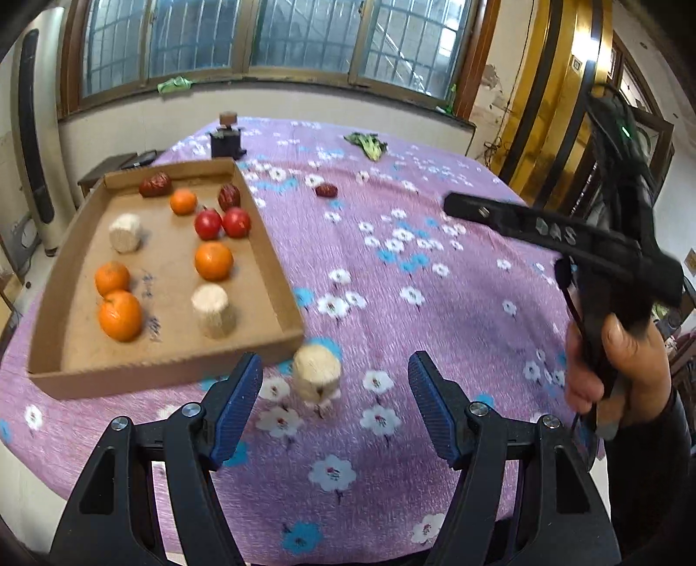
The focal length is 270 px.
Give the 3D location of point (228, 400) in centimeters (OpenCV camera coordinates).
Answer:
(-3.5, 3.8, 7.8)

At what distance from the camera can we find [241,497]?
0.106 metres

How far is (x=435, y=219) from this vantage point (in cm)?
38.2

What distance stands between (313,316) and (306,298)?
20mm

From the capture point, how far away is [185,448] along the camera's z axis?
0.054m

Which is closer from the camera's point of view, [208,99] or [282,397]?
[282,397]

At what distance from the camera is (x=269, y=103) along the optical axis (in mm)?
1145

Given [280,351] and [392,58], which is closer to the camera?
[280,351]

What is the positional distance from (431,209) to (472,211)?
0.261 meters

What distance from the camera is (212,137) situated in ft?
1.254

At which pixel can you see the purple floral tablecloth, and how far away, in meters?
(435, 305), 0.250 meters

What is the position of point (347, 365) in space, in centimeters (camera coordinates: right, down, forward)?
(1.0, 5.8, 18.8)

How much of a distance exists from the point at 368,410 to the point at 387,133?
4.964 feet

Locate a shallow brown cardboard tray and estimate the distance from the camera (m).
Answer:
[278,279], 0.206 m

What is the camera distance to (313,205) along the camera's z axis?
34.5 centimetres

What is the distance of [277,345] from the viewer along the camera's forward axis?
160mm

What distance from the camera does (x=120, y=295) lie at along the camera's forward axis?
147mm

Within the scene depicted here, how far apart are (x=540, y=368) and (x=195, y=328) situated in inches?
12.74

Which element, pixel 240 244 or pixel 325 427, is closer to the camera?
pixel 325 427
